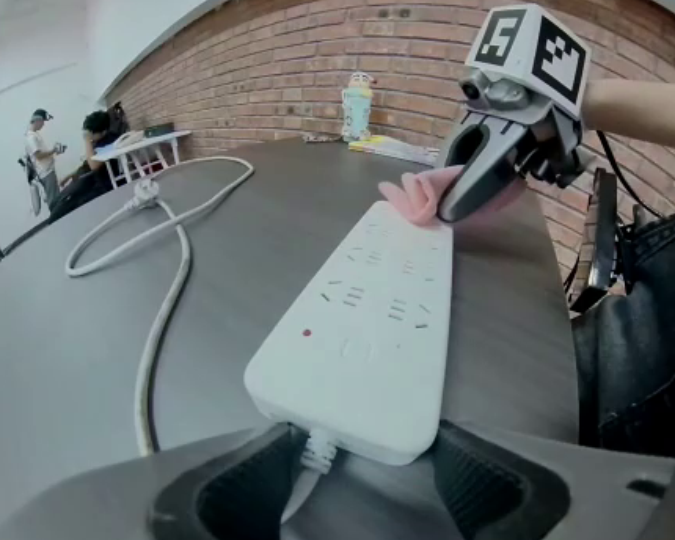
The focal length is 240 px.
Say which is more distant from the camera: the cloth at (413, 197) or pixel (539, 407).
The cloth at (413, 197).
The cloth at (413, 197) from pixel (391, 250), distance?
69 millimetres.
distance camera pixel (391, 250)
162 millimetres.
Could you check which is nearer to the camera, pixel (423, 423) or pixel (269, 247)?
Pixel (423, 423).
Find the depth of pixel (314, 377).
91 millimetres.
